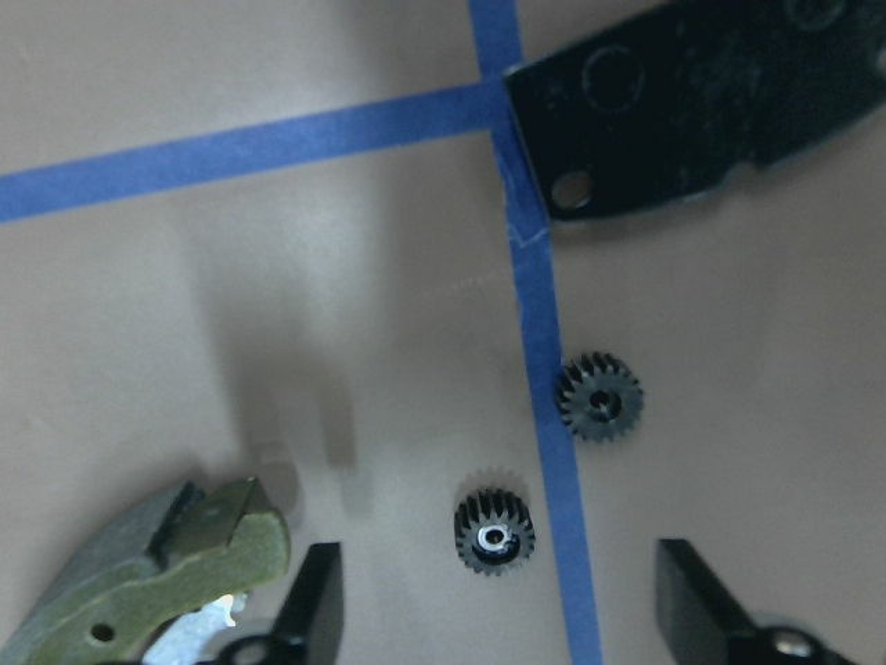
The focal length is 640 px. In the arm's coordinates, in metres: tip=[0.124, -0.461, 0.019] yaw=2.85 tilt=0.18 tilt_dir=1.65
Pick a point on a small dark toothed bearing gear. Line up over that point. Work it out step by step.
Small dark toothed bearing gear: at (493, 522)
Spot straight below the gripper: (489, 533)
Gap right in the image ≈ 0.001 m
Gap up in the image ≈ 0.003 m
Image right, in the arm's axes = (cos(yaw), sin(yaw)) = (cos(2.85), sin(2.85)) = (-0.958, 0.287)
Image up, in the arm's axes = (-sin(yaw), cos(yaw)) = (-0.287, -0.958)
Move = gap right × image right + gap up × image up = 0.001 × (-0.958, 0.287) + 0.003 × (-0.287, -0.958) = (-0.002, -0.003) m
Target = tip + move = (0.124, -0.461) + (-0.002, -0.003) = (0.122, -0.464) m
Length of the move = √((-0.002)² + (-0.003)²) = 0.004 m
Lined up to begin with (within 0.02 m)? 0.004 < 0.02, so yes
